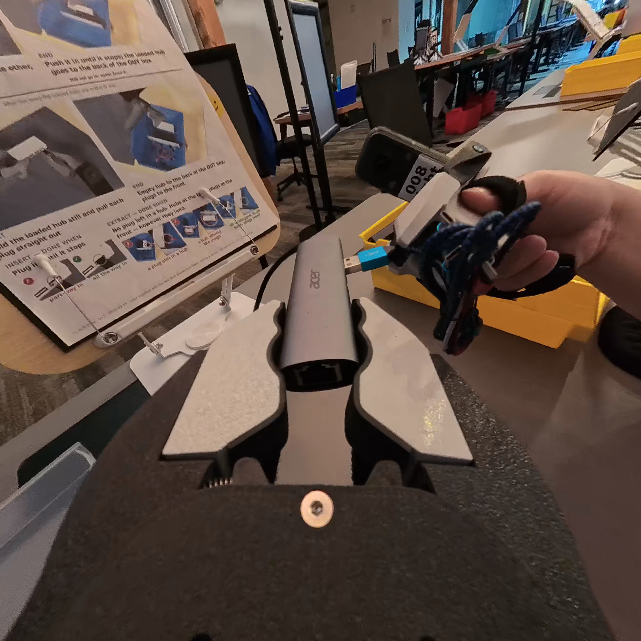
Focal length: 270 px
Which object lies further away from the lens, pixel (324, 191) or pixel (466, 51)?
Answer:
pixel (466, 51)
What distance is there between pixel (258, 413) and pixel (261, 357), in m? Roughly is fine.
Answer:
0.02
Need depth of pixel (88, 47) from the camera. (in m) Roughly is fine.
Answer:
0.27
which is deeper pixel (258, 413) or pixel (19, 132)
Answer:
pixel (19, 132)
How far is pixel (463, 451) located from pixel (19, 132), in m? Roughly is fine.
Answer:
0.40
